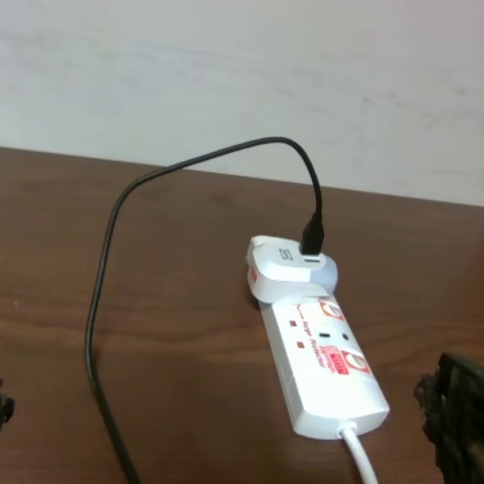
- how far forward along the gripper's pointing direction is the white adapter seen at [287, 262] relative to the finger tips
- 9.5 inches
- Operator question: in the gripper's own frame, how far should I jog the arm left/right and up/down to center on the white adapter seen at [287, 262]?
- right: 2.6 inches, down: 3.6 inches
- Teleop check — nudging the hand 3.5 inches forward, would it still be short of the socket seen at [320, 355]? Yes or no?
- yes
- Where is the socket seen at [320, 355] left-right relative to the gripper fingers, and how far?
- right: 3.3 inches
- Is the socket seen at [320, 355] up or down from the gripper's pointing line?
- down
